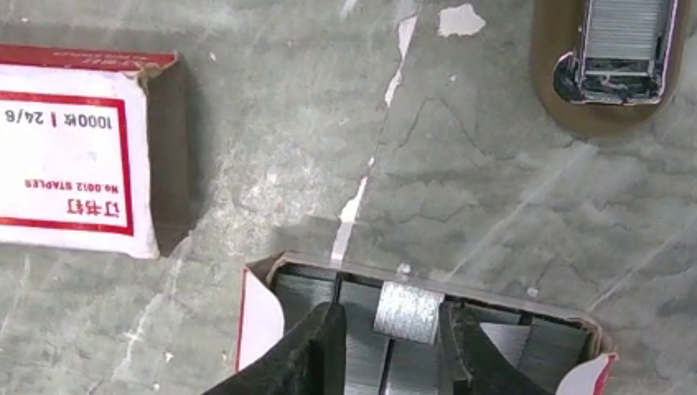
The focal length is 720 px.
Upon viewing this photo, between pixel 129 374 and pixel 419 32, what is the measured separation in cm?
10.6

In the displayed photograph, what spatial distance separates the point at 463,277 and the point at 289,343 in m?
0.049

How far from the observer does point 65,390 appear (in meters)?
0.180

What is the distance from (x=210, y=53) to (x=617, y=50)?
0.079 meters

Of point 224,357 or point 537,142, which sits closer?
point 537,142

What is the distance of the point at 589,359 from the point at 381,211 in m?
0.055

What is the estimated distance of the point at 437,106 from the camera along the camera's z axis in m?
0.145

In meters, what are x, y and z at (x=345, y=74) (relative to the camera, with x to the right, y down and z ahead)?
(0.000, -0.025, 0.146)

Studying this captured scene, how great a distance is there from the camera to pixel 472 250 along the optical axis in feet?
0.505

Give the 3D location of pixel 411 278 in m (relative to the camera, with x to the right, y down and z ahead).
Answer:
(0.014, 0.018, 0.158)

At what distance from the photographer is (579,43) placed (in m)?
0.123

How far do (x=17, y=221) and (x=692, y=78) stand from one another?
137mm

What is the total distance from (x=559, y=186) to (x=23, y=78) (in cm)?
10.6

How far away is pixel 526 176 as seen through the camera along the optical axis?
14.7 centimetres

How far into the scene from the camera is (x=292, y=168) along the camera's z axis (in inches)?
6.05

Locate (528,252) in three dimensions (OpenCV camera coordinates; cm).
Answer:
(3.9, 1.2, 15.2)

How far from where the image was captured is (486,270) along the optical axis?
0.509 ft

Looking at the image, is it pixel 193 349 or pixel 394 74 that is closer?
pixel 394 74

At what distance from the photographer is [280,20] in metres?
0.144

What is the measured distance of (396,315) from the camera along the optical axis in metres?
0.154
